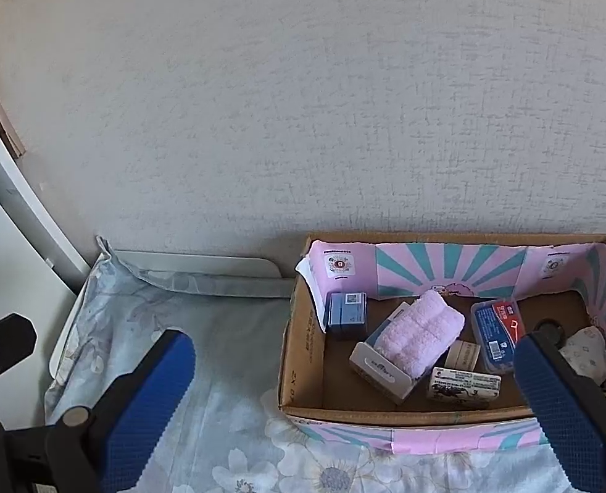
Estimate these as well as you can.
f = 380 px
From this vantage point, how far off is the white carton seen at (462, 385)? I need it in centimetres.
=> ~28.3 cm
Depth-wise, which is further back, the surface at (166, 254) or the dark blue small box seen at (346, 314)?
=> the surface at (166, 254)
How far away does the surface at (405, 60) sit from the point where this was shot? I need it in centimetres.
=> ~23.3 cm
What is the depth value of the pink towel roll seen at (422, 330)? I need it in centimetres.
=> ~31.5 cm
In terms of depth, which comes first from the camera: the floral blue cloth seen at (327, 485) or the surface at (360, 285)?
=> the floral blue cloth seen at (327, 485)
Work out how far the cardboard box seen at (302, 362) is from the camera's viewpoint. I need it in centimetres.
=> ~29.9 cm
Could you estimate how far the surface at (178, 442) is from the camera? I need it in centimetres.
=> ~33.9 cm
